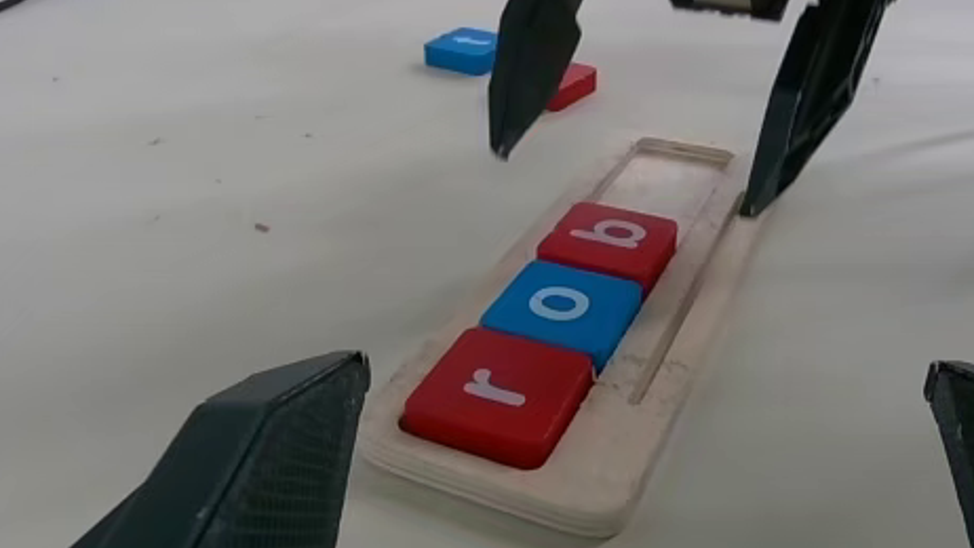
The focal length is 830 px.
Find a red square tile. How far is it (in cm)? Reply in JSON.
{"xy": [500, 399], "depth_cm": 18.4}
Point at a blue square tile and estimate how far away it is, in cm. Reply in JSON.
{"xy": [557, 304], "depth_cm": 21.3}
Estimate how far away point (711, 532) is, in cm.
17.0
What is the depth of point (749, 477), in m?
0.182
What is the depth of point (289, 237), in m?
0.259
